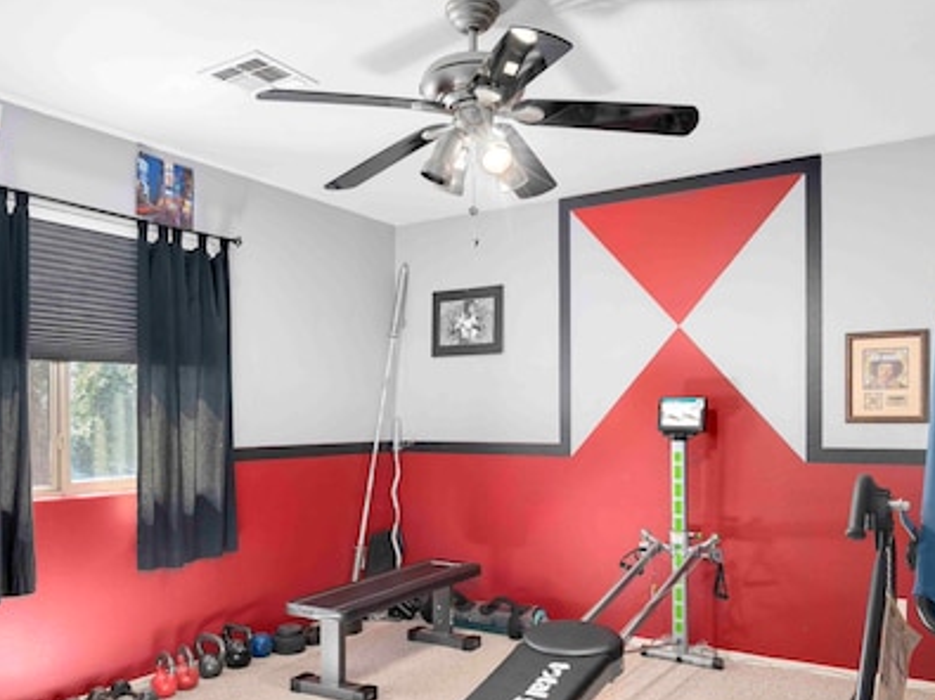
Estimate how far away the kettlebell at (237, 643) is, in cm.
397.9
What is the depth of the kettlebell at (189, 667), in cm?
364.5
